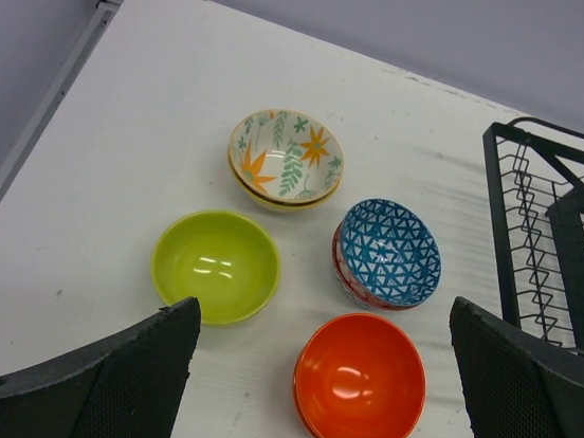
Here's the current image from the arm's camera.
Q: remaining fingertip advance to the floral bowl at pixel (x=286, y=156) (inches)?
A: about 13.0 in
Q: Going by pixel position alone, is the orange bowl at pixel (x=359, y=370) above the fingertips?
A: no
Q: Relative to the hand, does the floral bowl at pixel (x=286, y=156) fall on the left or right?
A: left
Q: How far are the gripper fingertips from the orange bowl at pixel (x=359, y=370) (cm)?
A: about 24.6 cm
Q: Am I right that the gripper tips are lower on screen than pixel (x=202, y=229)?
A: yes
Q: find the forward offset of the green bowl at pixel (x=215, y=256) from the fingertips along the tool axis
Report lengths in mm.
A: about 186 mm
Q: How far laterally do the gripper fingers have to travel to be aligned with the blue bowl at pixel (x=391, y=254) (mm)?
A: 64 mm to the right
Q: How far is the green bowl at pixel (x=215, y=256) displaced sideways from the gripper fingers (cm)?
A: 11.4 cm to the left
